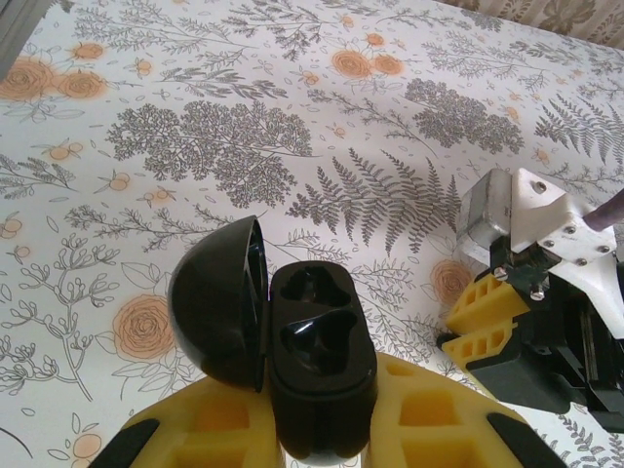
Prompt: Is it more than 310 millimeters from the camera to the surface at 541,261? Write 1 for yes and 0 for no.
Response: 0

Prompt: Work out how far the charging case seen at 317,342 is from the camera's viewpoint. I need it in mm. Reply in plain English.
Response: 81 millimeters, roughly.

Prompt: How far back from the lens is the tabletop seen at 244,146? I need it in mm. Reply in plain English.
Response: 305 millimeters from the camera.

Prompt: What's the 3D distance the domed black lid seen at 219,302 to the surface at 30,360? I need it in mm. Reply in plain English.
Response: Close to 208 millimeters.

Prompt: Who is nearer to the camera, the surface at 441,23 or the domed black lid seen at 219,302? Reply in plain English.
Response: The domed black lid seen at 219,302.

